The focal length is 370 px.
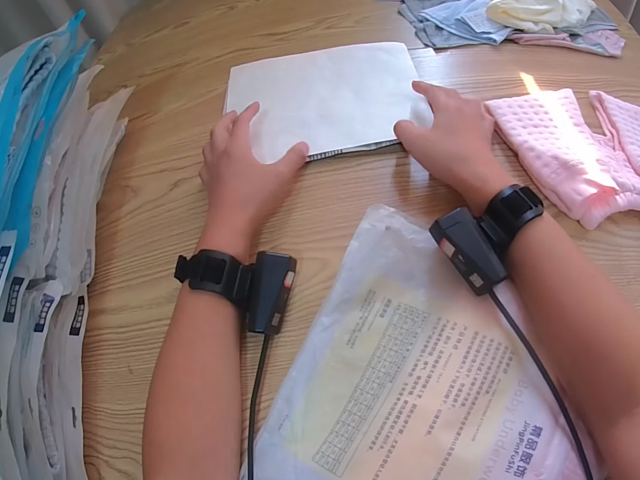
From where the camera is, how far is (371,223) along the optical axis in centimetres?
32.8

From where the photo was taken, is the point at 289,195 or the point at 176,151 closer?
the point at 289,195

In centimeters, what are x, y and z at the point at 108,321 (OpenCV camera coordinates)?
(-24.9, 8.7, 37.1)

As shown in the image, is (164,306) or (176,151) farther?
(176,151)

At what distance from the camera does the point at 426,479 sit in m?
0.216

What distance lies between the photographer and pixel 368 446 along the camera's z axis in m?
0.243

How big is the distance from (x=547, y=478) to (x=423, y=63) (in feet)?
1.611

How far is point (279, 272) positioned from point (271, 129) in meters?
0.197

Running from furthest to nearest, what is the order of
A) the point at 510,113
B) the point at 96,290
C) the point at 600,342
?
the point at 96,290 > the point at 510,113 > the point at 600,342

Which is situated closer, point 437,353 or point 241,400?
point 437,353

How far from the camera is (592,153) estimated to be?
0.982 ft

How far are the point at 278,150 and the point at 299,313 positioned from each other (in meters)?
0.183

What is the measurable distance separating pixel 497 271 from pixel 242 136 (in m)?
0.273

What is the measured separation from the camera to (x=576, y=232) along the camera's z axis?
305 mm

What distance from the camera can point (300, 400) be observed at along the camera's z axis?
0.946 feet

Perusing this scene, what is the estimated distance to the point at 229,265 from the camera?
1.002 feet

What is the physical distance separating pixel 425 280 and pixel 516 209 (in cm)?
9.9

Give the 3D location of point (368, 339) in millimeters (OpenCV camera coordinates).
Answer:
(40, 82, 298)

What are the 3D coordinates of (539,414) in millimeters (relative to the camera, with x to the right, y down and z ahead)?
(167, 134, 226)

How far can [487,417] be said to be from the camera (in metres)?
0.232

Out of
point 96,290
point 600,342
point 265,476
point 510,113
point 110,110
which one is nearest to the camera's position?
point 600,342

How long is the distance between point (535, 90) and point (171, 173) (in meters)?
0.476

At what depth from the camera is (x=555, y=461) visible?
0.661 ft
